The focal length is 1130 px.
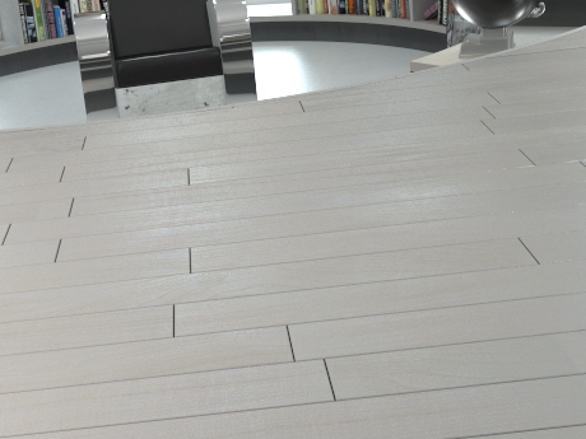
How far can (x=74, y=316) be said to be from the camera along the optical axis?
2.02 meters

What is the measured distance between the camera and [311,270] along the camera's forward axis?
2.13 metres

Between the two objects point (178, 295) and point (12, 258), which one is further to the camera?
point (12, 258)

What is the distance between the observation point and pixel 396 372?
1750 millimetres

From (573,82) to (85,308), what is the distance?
1733 mm

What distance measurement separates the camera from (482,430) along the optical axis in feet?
5.20

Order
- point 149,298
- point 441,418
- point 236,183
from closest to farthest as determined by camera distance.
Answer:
point 441,418
point 149,298
point 236,183

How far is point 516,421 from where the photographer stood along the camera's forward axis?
160 cm

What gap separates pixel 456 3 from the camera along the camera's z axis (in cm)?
424

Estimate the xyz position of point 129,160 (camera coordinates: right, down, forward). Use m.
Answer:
(-0.42, -0.15, 2.86)

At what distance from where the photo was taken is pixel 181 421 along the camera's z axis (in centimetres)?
166

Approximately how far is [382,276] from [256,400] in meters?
0.46

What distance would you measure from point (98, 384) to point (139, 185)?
3.16ft

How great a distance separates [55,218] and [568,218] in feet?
3.59

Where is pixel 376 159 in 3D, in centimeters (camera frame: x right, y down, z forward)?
(20, -14, 271)

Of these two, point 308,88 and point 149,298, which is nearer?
point 149,298

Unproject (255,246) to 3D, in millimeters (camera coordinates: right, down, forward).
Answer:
(-75, 52, 2260)

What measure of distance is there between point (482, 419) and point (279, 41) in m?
6.01

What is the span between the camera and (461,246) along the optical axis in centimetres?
218

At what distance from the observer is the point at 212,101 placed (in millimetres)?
5336

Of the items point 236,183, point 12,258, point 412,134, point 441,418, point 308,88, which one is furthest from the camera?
point 308,88

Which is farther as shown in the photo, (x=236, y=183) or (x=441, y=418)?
(x=236, y=183)

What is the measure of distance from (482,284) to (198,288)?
508 mm
